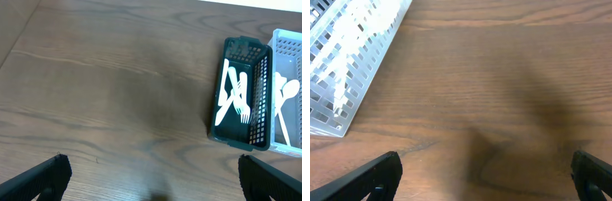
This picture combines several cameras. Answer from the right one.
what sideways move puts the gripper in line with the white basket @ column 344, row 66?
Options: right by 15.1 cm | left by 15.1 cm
left by 15.1 cm
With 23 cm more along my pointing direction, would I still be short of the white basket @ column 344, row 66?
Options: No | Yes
No
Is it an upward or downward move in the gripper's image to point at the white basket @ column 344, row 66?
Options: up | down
up
